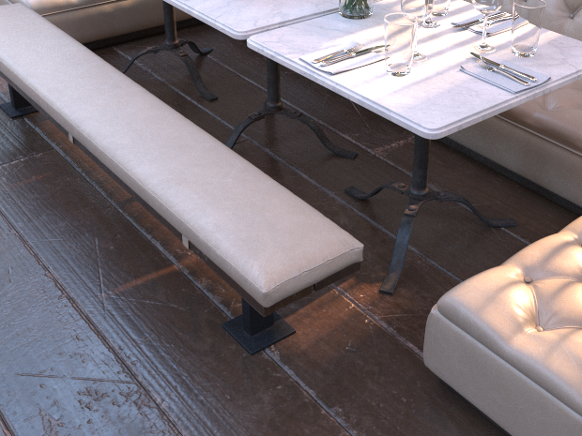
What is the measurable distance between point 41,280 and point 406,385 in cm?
116

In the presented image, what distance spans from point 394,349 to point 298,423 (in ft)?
1.20

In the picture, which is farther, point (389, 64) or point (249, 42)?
point (249, 42)

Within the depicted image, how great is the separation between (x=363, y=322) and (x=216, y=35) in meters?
2.36

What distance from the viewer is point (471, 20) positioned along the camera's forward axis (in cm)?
257

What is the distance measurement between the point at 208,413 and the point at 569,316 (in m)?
0.91

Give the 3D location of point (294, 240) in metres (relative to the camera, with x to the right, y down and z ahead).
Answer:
(0.01, 0.05, 2.07)

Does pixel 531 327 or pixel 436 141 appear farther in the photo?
pixel 436 141

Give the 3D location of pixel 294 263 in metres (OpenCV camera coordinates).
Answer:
(0.01, 0.11, 2.00)

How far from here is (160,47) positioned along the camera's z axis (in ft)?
12.5

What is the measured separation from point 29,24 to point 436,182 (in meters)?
1.75

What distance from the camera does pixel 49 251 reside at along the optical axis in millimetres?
2729

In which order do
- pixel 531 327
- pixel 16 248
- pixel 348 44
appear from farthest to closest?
pixel 16 248 → pixel 348 44 → pixel 531 327

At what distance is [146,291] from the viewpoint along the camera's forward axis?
2.55 metres

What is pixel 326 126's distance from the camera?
3.45m

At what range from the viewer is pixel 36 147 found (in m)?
3.31

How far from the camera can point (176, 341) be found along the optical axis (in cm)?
237

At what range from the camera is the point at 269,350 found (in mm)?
2329

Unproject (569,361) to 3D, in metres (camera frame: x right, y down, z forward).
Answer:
(0.61, 0.31, 1.83)

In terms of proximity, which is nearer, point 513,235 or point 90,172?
point 513,235

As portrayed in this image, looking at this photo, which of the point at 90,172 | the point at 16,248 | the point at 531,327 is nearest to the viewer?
the point at 531,327

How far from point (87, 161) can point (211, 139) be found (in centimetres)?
87

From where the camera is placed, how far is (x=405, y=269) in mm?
2616
